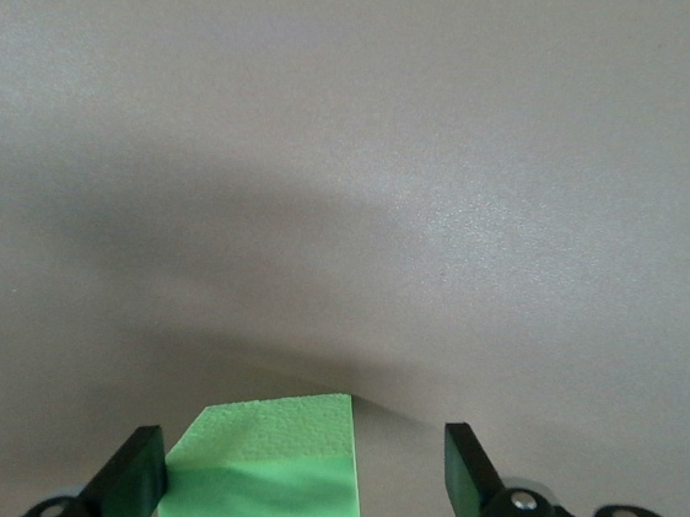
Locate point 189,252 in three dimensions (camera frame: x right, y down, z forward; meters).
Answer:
(-0.063, -0.002, 0.190)

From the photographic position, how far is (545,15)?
185 millimetres

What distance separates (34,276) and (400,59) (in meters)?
0.170

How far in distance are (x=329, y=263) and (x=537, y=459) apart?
4.85 inches

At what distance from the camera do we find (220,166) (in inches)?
7.37

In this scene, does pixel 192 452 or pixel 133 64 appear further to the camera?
pixel 133 64

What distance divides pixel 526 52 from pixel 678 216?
0.092 metres

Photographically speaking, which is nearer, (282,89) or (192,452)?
(192,452)

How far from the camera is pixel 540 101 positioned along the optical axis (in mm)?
188

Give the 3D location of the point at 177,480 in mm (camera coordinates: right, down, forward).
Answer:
(-49, 65, 137)

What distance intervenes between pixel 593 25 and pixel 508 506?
0.179 metres

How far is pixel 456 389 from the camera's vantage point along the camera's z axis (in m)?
0.199

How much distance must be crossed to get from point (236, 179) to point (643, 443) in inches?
8.09

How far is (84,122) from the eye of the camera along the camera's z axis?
0.603ft

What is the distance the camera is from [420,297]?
0.195 meters

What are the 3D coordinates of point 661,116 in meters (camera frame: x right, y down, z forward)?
(0.127, -0.057, 0.191)

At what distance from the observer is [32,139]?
0.184 metres

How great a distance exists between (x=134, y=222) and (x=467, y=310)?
139 millimetres

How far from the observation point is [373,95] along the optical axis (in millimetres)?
186

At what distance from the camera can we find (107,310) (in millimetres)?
191
